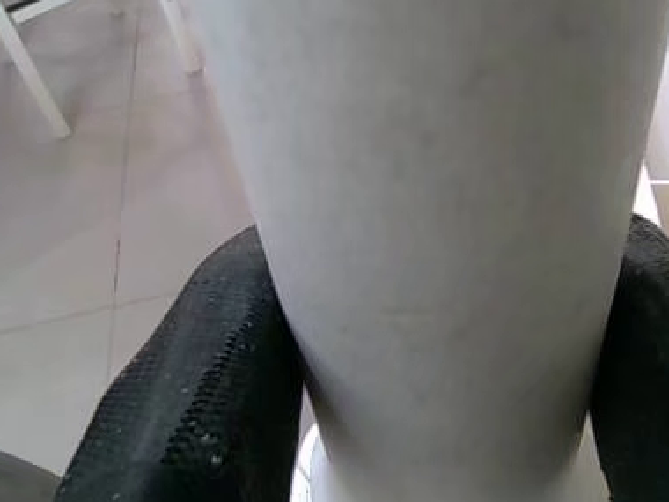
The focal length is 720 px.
A straight line from the surface at (416, 242) to the surface at (543, 465) would be 4 cm long.
Looking through the camera, the leg seen at (430, 143) is about 5 cm away.
The surface at (416, 242) lies at roughly 5 cm from the camera.
The estimated depth of the surface at (613, 251) from the camera is 6 cm.
The surface at (608, 414) appears at a camera distance of 8 cm.
The z-distance from the camera to the surface at (595, 323) is 7 cm.
Going straight from the surface at (595, 323) to the leg seen at (430, 143) covers 3 cm.
